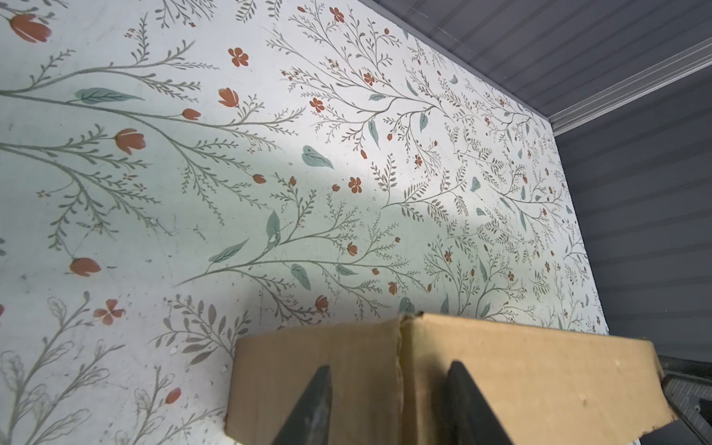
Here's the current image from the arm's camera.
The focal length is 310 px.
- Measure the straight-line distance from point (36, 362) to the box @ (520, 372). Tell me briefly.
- The distance from point (36, 362) to the box @ (520, 372) is 21.9 cm.
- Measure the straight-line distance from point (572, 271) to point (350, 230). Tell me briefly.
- The distance from point (572, 271) to point (350, 230) is 50.5 cm.
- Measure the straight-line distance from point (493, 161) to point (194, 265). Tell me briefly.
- The distance from point (493, 161) to point (194, 265) is 44.0 cm.
